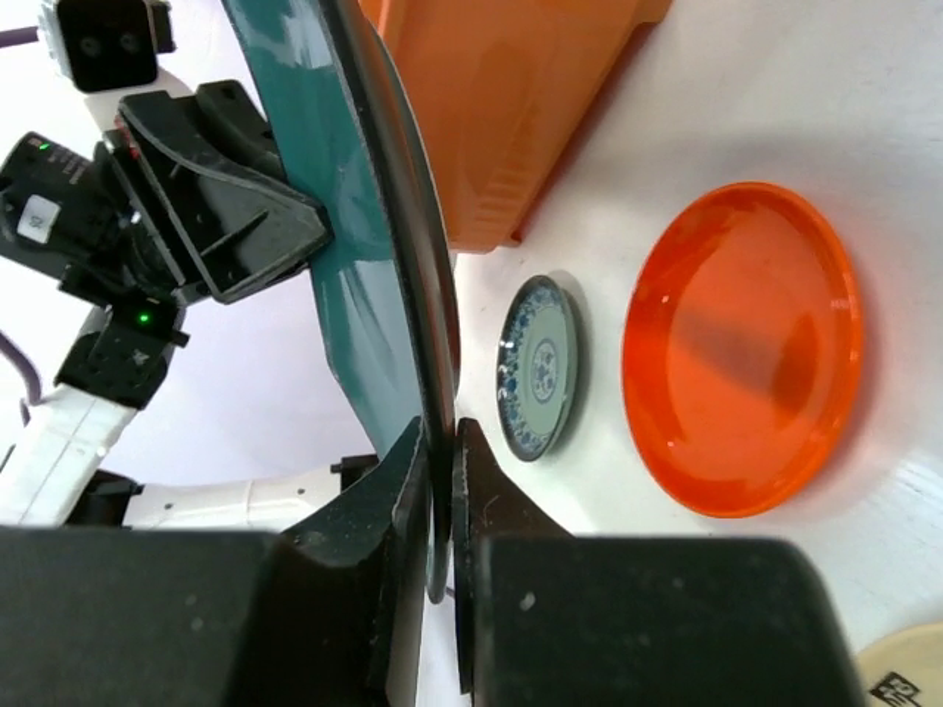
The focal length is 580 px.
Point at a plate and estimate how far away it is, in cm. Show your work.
Position in the image: (744, 339)
Edges: (742, 183), (742, 516)
Apparent size = 516 - 183 = 333 px
True size ≈ 14.4 cm
Depth = focal length · true size / apparent size = 580 · 14.4 / 333 = 25.1 cm
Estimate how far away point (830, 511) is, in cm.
21.8
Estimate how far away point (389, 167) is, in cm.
9.9
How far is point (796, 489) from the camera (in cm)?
21.6
